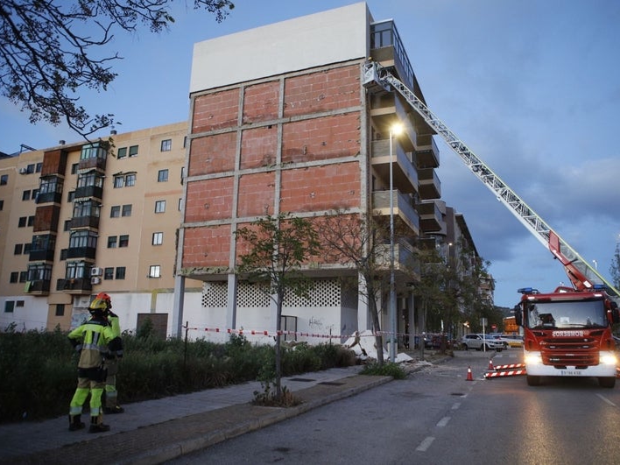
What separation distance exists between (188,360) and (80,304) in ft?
120

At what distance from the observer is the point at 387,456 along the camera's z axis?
627cm

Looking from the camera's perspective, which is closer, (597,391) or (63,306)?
(597,391)

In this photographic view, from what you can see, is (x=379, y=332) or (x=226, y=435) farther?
(x=379, y=332)

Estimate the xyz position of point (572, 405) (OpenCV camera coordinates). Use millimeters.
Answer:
(5644, 3728, 10560)

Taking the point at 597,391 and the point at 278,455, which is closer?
the point at 278,455

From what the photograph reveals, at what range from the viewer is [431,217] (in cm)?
4141

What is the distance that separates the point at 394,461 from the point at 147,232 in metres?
39.4

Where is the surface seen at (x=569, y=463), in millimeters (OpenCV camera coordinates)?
(3117, 2773, 5890)

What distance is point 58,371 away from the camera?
8782 mm

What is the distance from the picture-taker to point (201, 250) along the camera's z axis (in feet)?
105

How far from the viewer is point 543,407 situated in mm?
10338

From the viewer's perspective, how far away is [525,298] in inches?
587

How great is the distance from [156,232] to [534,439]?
38.5m

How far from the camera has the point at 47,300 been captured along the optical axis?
4576cm

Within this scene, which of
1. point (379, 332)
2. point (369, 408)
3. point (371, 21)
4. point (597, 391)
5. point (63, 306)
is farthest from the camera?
point (63, 306)

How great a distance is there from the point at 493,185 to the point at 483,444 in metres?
23.3

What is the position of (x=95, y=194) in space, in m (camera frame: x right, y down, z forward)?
(-19.75, -3.47, 44.93)

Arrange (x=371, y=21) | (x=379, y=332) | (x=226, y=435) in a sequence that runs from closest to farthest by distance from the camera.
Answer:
(x=226, y=435) < (x=379, y=332) < (x=371, y=21)

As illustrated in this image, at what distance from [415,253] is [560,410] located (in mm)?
18756

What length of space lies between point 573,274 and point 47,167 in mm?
47504

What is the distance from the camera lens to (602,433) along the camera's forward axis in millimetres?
7634

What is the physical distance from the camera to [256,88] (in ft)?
108
